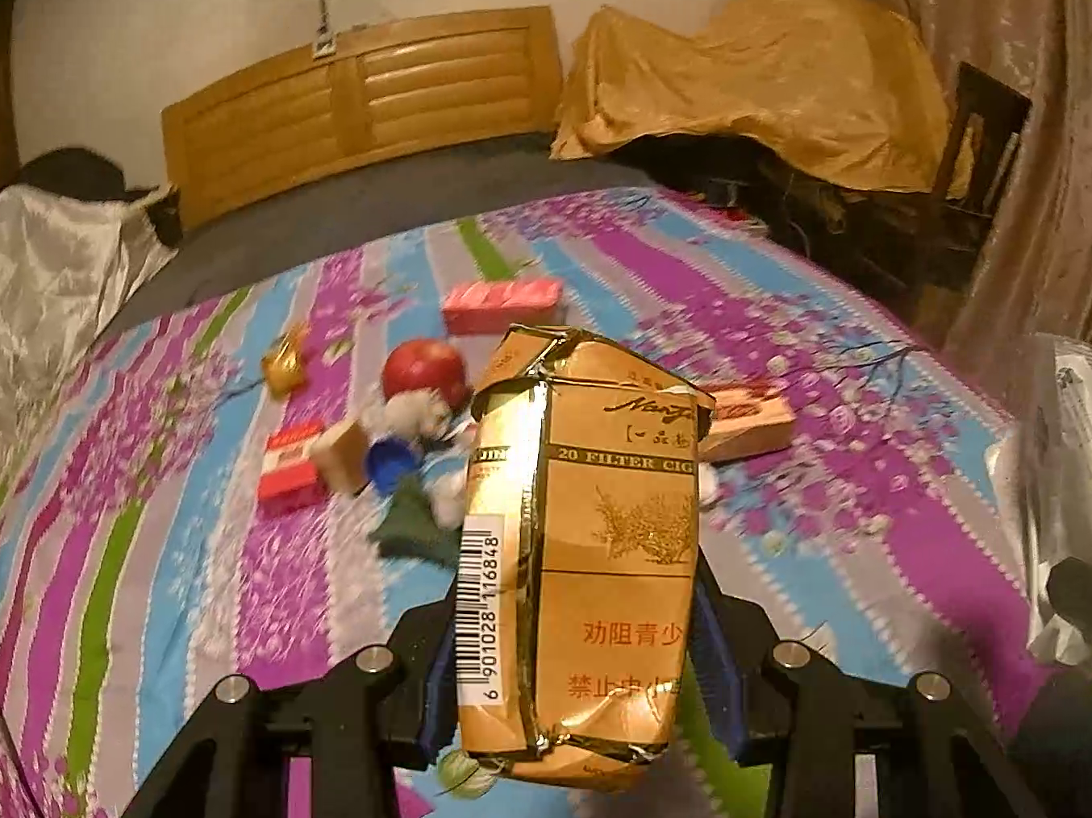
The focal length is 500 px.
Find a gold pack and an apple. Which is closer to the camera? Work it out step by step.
Gold pack: pixel (581, 558), depth: about 8.7 cm
Apple: pixel (425, 374), depth: about 39.3 cm
Compare the depths: 8.7 < 39.3
Closer to the camera: gold pack
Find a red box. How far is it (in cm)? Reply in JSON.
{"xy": [290, 469], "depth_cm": 34.2}
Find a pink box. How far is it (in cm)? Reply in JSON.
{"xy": [504, 305], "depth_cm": 51.2}
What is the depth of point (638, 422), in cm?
9.8
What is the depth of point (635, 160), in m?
1.202
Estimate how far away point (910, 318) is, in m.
1.265
